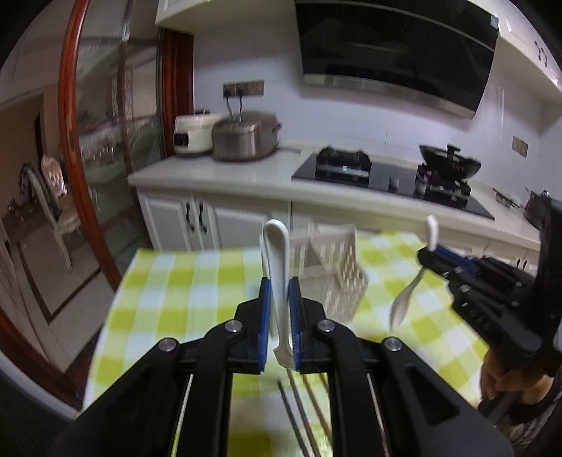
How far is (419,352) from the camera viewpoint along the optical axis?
0.272m

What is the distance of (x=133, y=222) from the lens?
1082 millimetres

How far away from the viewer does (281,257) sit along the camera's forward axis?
0.135m

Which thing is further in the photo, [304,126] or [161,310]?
[304,126]

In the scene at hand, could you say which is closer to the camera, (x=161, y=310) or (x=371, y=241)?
(x=161, y=310)

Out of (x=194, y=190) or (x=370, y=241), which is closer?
(x=370, y=241)

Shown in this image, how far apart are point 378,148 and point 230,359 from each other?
118.4 centimetres

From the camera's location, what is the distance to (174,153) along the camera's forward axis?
1.194 metres

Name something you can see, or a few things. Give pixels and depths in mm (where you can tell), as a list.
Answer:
- worktop [183, 288]: 400 mm
- basket [337, 271]
- white spoon [278, 267]: 134 mm

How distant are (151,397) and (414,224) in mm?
702

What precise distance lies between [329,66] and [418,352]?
1.064 metres

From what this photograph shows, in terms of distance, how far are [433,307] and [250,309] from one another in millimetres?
441

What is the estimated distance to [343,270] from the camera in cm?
34.2

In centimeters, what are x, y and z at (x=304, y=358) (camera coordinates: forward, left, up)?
(6.7, -0.9, -4.5)

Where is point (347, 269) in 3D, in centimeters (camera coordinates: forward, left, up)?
(33.5, -10.8, -6.0)

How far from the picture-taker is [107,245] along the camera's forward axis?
34.93 inches

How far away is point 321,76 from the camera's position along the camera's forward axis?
2.671ft

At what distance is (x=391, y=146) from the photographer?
3.191 ft
